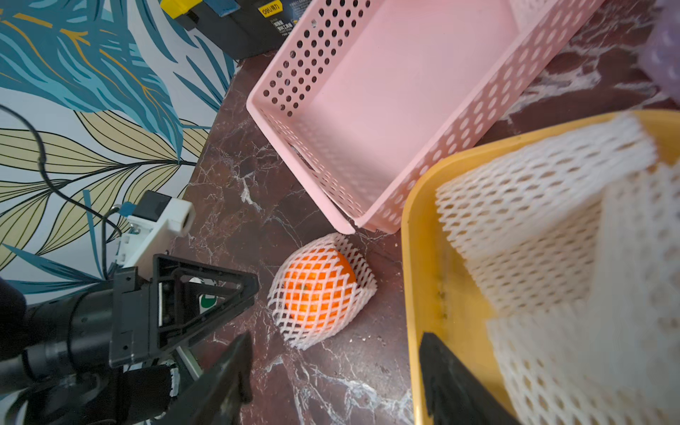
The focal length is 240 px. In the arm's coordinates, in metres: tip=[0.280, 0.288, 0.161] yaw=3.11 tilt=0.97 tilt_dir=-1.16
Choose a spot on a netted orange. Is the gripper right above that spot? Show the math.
Netted orange: pixel (318, 291)
Going straight down, the gripper lands at: (423, 327)
Offset right in the image ~ -0.071 m
Offset up in the image ~ 0.026 m
Image right, in the arm's axes = (cos(yaw), sin(yaw)) = (cos(3.11), sin(3.11)) = (-1.000, 0.032)
Image up, in the arm's axes = (-sin(yaw), cos(yaw)) = (-0.032, -1.000)
Move = offset right * image right + offset up * image up = -0.071 * (-1.000, 0.032) + 0.026 * (-0.032, -1.000) = (0.070, -0.028) m
New position = tip + move = (0.280, 0.288) + (0.070, -0.028) = (0.350, 0.260) m
Distance to move = sqrt(0.070**2 + (-0.028)**2) = 0.075 m
Lined up (within 0.02 m)? 0.075 >= 0.02, so no
